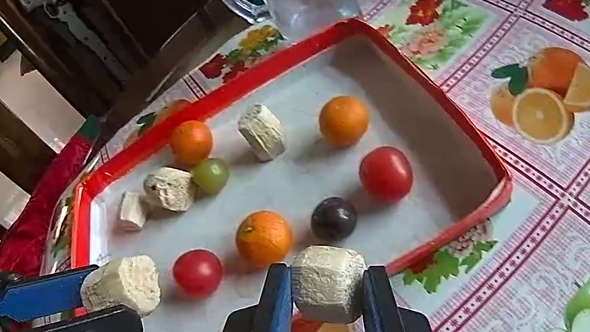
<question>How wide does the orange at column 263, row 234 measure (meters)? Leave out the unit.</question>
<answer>0.033</answer>
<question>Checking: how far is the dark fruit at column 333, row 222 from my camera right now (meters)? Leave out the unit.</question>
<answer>0.235</answer>
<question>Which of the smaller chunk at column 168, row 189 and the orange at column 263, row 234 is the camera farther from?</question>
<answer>smaller chunk</answer>
